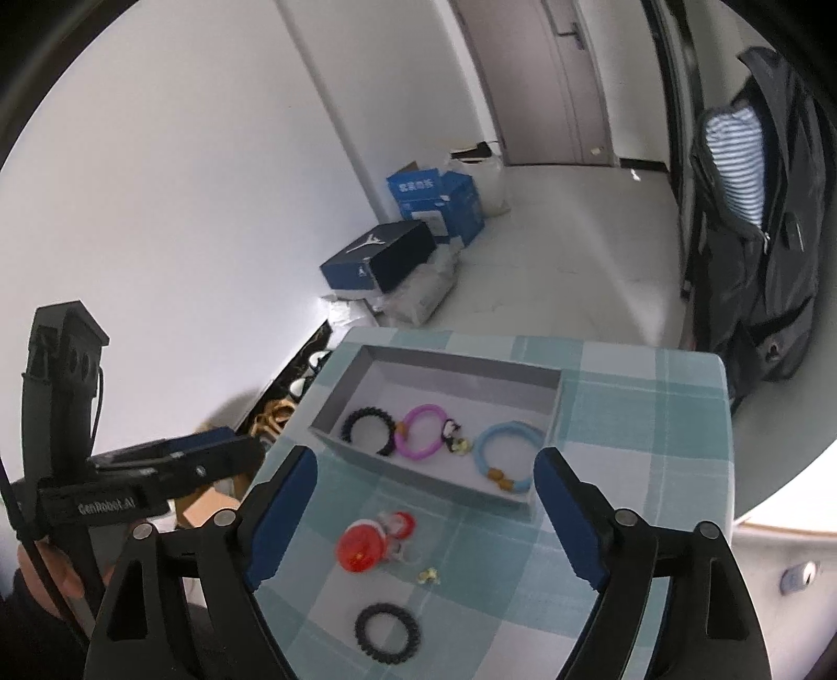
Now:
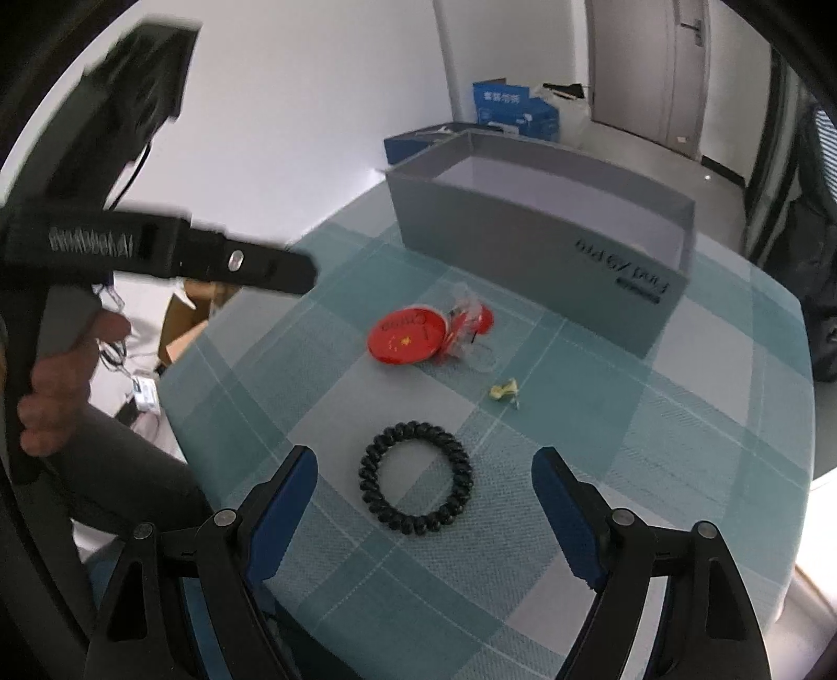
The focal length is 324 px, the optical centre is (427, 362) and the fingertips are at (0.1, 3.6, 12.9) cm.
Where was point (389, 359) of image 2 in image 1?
[352, 567]
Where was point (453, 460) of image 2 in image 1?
[405, 623]
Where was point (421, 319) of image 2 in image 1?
[366, 536]
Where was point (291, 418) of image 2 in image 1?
[303, 611]
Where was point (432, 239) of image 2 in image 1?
[362, 457]
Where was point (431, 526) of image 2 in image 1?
[402, 658]
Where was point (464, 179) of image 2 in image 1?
[373, 387]
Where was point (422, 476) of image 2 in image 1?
[391, 632]
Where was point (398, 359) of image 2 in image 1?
[357, 567]
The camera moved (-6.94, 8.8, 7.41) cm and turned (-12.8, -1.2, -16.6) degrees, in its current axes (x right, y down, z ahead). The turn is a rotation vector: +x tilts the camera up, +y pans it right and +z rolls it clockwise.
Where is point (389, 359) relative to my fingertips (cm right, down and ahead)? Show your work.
Match in image 1: (352, 567)
Lens distortion: too large to triangulate
Depth ≈ 15.8 cm
Right of the camera = (x − centre x) × depth / focal length = (389 − 427) × 15.8 / 324 = -1.9 cm
Down from the camera = (y − centre y) × depth / focal length = (359 − 362) × 15.8 / 324 = -0.1 cm
From the fingertips = (right, down, depth) − fingertips = (-1.9, -0.1, 15.8) − (0.1, 3.6, 12.9) = (-2.0, -3.7, 2.9) cm
Between the fingers? no
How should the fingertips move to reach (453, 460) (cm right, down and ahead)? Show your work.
Match in image 1: (405, 623)
Lens distortion: too large to triangulate
Depth ≈ 13.7 cm
Right of the camera ≈ 1.2 cm
Down from the camera ≈ 4.3 cm
From the fingertips = (right, down, depth) − fingertips = (1.2, 4.3, 13.7) − (0.1, 3.6, 12.9) = (1.1, 0.7, 0.8) cm
Between the fingers? maybe
